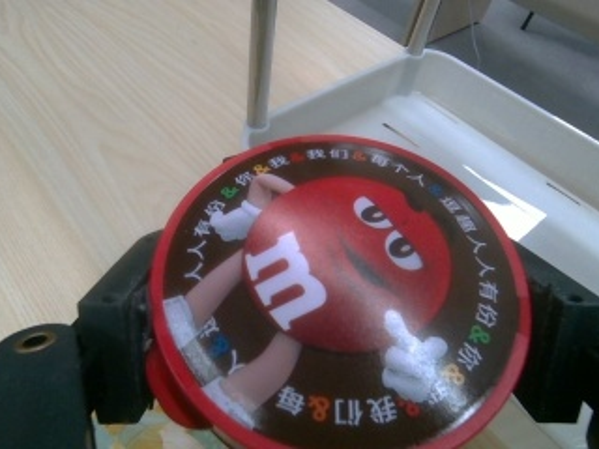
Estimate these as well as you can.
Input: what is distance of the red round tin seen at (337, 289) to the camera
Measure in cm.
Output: 7.3 cm
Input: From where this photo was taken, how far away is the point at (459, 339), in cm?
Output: 6.9 cm
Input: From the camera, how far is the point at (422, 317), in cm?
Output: 7.1 cm
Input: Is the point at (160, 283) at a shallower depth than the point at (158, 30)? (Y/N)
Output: Y
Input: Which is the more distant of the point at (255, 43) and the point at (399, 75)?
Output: the point at (399, 75)
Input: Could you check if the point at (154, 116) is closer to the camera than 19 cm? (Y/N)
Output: N
